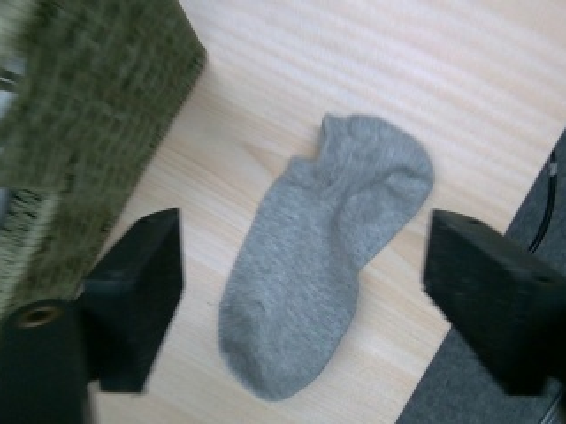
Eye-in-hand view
A straight line from the grey ankle sock @ (328, 257) to the spot at pixel (331, 128) would be 2.7in long.
The camera is separated from the grey ankle sock @ (328, 257) by 8.2in.
The camera is separated from the spot at pixel (229, 308) by 8.4in.
In the comparison between the spot at pixel (435, 106) and the spot at pixel (91, 126), the closer to the camera is the spot at pixel (91, 126).
The distance between the lens and the spot at pixel (211, 83) is 8.2in.
